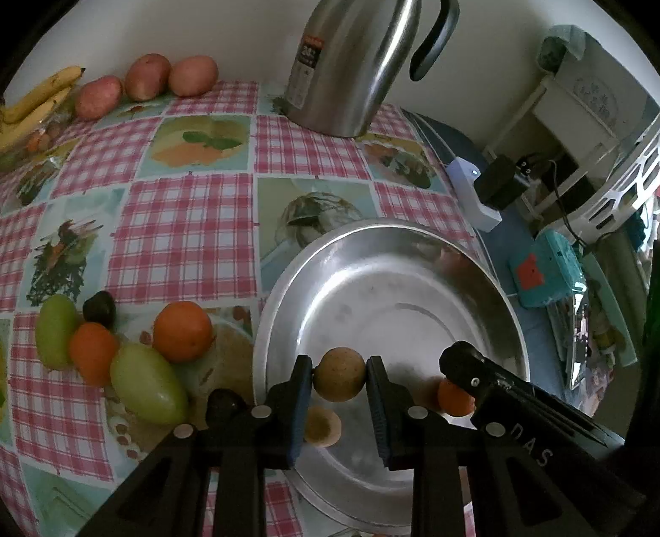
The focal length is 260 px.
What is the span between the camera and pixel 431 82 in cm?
37.7

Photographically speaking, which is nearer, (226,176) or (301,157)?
(226,176)

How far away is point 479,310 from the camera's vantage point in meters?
0.217

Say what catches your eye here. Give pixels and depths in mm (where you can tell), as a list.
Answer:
- wide steel bowl [399,267]: 217 mm
- steel jug [357,59]
- round brown fruit [339,374]: 108 mm
- orange [454,398]: 153 mm

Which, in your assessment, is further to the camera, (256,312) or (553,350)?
(553,350)

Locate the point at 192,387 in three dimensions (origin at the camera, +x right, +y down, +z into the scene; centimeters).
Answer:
(-8.6, 7.1, 13.3)

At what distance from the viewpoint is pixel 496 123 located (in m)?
0.453

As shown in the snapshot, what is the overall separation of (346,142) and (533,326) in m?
0.337

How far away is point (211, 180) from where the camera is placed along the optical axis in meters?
0.210

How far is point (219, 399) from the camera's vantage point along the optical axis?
12.0cm

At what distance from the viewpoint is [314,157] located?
263 mm

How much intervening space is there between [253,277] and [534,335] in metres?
0.334

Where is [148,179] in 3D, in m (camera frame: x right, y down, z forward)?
(-0.170, -0.088, 0.192)

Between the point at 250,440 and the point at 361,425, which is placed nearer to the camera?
the point at 250,440

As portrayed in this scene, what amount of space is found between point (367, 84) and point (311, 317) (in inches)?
10.27

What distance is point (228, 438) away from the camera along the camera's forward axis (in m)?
0.063

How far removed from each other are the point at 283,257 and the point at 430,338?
136mm

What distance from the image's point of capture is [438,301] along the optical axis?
21.8 centimetres
